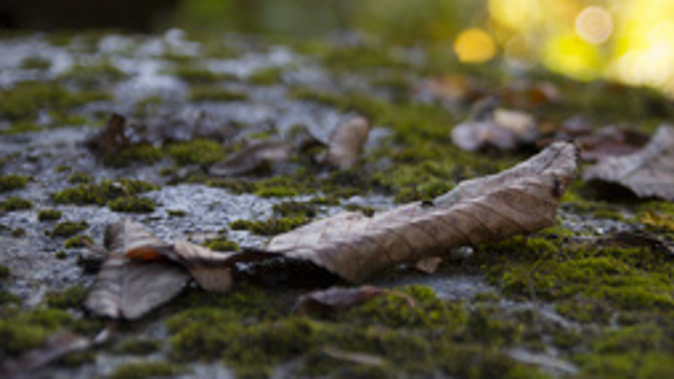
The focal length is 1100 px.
What's the z-distance of the small leaf fragment at (436, 221) from the camera?
Answer:
about 10.0in
